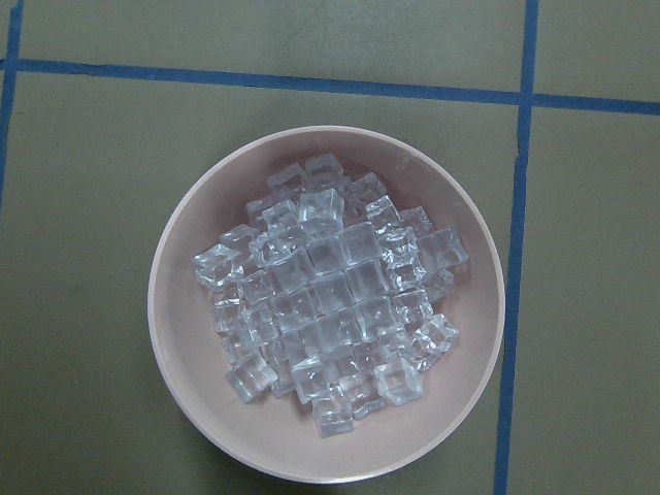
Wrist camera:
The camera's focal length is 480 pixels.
I'm about to grab the ice located at column 397, row 378. How wide is it? Report lengths in centimeters. Round it. Tell me briefly.
3 cm, roughly.
dist the pink bowl located at column 269, row 433 to the ice located at column 397, row 378? Report lengths in centimeters. Round it. Tell me briefly.
Close to 9 cm.
